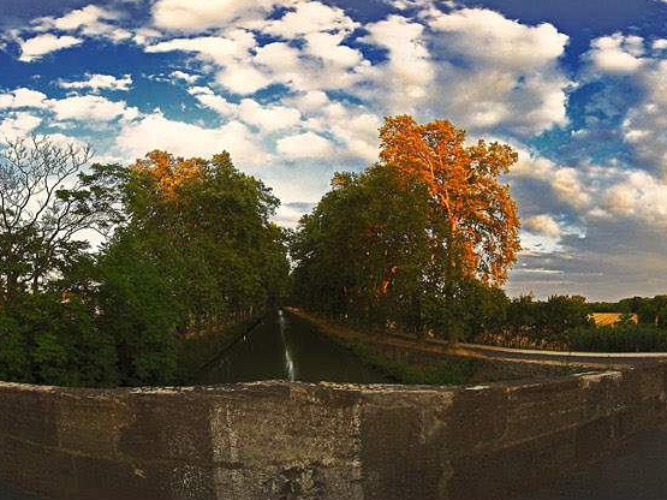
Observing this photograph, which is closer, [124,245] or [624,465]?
[624,465]

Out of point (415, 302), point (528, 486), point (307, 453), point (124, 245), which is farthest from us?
point (415, 302)

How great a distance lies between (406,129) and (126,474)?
68.7 ft

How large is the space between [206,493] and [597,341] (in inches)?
925

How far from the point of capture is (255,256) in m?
29.2

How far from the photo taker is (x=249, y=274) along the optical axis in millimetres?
27647

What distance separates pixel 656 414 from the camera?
27.6 feet

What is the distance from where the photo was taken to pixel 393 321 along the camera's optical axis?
85.0ft

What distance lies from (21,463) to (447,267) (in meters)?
18.4

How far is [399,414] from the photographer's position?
4522 millimetres

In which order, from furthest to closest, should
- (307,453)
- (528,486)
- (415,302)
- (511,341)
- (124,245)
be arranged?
(511,341) > (415,302) > (124,245) > (528,486) > (307,453)

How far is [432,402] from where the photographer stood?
464 cm

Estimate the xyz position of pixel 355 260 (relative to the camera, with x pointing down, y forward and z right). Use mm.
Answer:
(406, 25045, 695)

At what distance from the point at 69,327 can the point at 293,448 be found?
5688 millimetres

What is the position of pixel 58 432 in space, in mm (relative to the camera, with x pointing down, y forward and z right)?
(1502, 5087, -2292)

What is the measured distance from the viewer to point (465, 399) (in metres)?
4.86

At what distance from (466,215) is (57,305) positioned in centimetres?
1874

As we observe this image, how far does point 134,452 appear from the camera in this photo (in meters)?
4.69

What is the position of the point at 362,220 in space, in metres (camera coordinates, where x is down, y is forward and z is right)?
(-1.10, 24.02, 0.94)

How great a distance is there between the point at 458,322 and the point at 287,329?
2838cm

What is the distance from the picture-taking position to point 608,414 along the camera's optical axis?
6.73m

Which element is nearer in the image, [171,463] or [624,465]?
[171,463]

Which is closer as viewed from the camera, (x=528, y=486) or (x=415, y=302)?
(x=528, y=486)
